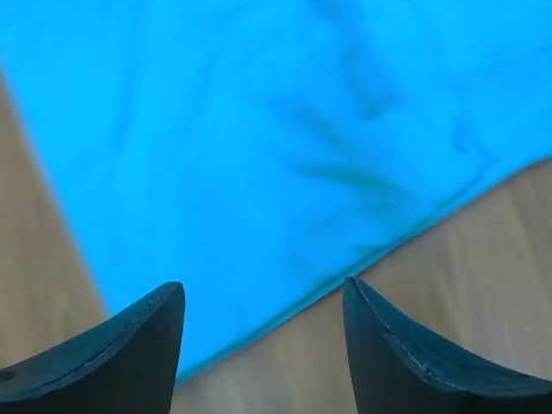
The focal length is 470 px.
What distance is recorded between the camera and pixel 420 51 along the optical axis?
232 millimetres

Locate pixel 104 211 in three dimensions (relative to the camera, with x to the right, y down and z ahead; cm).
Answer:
(-9.6, 0.3, 26.0)

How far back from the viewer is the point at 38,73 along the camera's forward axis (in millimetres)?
283

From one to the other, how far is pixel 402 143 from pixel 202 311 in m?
0.130

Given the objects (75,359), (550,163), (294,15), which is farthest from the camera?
(294,15)

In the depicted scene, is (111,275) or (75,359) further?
(111,275)

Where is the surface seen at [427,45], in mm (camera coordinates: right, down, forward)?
(75, -80, 232)

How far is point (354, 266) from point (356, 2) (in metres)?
0.135

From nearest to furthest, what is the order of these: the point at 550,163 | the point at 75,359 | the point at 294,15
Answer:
the point at 75,359, the point at 550,163, the point at 294,15

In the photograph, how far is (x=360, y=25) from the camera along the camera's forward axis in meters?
0.240

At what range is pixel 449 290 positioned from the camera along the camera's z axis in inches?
8.73

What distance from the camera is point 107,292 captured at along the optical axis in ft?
0.829

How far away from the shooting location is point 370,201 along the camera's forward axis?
0.226 m

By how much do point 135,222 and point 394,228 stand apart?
13.7 cm

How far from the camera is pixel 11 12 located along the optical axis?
293 millimetres

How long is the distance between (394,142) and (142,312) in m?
0.157

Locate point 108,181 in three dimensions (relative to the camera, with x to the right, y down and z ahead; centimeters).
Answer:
(-9.4, -1.4, 26.2)

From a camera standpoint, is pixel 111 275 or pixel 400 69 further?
pixel 111 275

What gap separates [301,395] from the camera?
229mm

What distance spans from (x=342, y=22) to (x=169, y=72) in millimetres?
98

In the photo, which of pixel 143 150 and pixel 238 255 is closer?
pixel 238 255

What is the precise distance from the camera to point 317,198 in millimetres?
232

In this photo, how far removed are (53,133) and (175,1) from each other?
10.4cm
